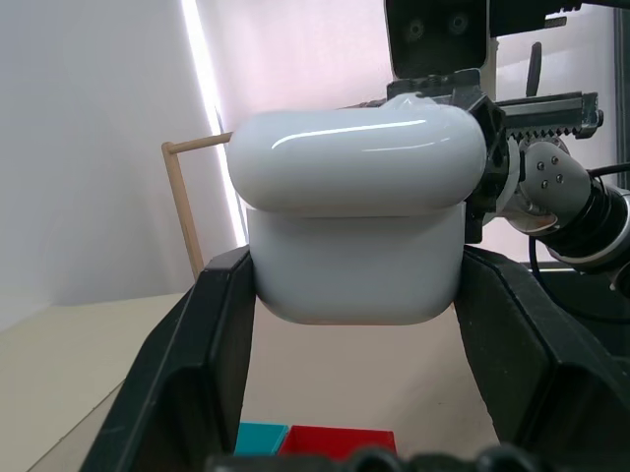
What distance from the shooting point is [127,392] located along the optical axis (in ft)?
0.197

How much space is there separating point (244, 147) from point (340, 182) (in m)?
0.020

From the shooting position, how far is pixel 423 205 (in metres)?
0.074

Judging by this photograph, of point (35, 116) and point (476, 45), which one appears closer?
point (476, 45)

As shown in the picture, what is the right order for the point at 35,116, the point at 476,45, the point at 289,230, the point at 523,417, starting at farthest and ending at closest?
1. the point at 35,116
2. the point at 476,45
3. the point at 289,230
4. the point at 523,417

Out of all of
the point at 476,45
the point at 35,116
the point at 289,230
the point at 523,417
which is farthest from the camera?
the point at 35,116

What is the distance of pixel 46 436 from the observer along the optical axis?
0.388m

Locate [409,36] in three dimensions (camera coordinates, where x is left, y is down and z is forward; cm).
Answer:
(-3.7, -8.0, 15.2)

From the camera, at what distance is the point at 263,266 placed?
3.57 inches

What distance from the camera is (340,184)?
0.237ft

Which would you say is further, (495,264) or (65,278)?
(65,278)

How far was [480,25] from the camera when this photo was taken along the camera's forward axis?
0.484 ft

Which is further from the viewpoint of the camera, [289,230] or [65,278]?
[65,278]

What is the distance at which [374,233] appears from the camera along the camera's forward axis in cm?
8.4

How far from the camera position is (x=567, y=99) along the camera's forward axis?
0.437ft

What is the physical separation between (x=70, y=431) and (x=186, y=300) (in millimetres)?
434

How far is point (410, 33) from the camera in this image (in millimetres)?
152

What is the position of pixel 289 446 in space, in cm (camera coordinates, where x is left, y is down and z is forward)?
(1.8, 14.7, 26.9)

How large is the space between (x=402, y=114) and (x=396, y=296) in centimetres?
4.0

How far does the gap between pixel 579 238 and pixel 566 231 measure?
0.011 m

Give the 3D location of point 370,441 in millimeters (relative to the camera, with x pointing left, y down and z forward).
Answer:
(-37, 138, 260)

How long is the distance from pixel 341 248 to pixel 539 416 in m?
0.047

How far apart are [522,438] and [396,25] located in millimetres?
148
